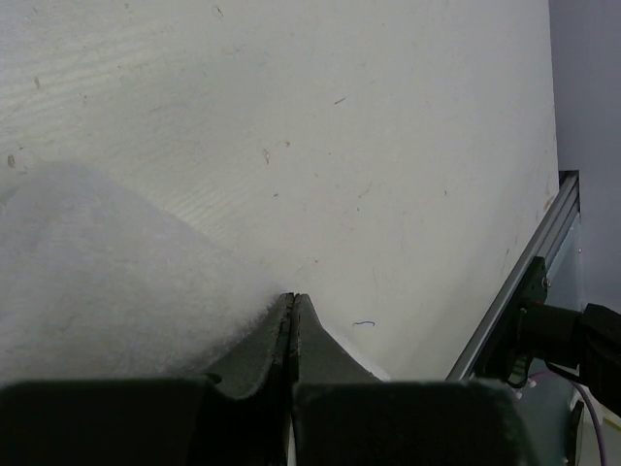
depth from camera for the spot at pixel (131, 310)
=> 5.9 in
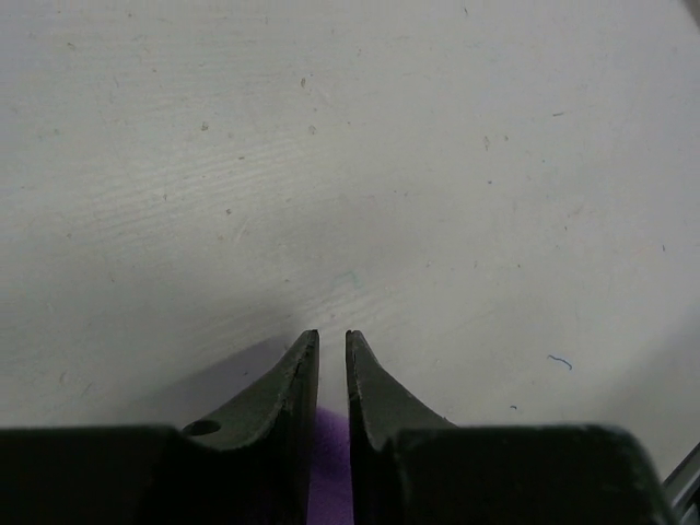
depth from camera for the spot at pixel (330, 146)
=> 6.9 in
